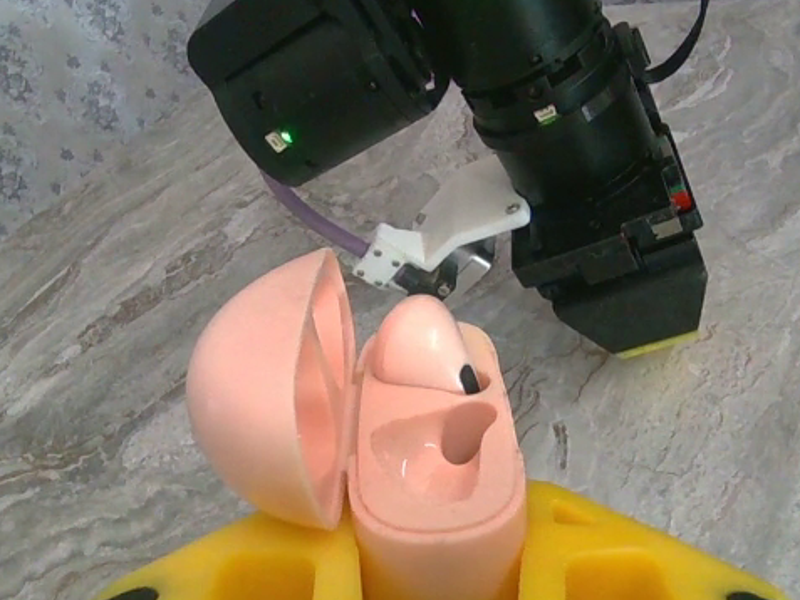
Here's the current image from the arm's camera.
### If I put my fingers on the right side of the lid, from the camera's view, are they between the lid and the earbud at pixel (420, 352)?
yes

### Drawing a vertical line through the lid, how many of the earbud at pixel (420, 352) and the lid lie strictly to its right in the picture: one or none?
one

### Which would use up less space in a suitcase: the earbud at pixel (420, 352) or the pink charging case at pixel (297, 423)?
the earbud

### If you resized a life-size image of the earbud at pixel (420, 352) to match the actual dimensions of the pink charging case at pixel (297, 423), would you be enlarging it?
yes

